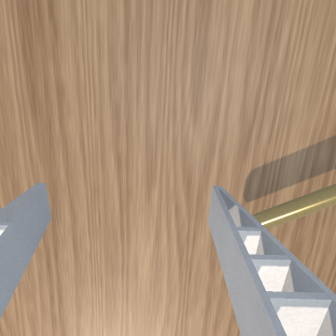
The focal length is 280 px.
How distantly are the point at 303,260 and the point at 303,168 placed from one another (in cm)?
6.0

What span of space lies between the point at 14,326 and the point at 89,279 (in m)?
0.08

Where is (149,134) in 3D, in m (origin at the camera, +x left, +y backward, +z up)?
(0.011, -0.153, 0.019)

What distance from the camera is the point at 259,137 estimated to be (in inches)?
6.08

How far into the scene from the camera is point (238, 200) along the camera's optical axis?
0.547 ft

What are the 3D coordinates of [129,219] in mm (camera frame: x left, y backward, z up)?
(25, -171, -32)

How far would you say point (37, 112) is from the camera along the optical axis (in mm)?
149

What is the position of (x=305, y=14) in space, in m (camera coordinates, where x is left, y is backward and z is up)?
(-0.062, -0.136, 0.070)

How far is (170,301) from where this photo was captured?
192 mm

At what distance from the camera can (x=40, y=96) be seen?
14.6 centimetres

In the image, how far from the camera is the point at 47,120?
5.92 inches

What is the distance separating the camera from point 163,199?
0.17 m

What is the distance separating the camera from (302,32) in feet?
0.45

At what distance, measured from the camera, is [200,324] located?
0.650ft
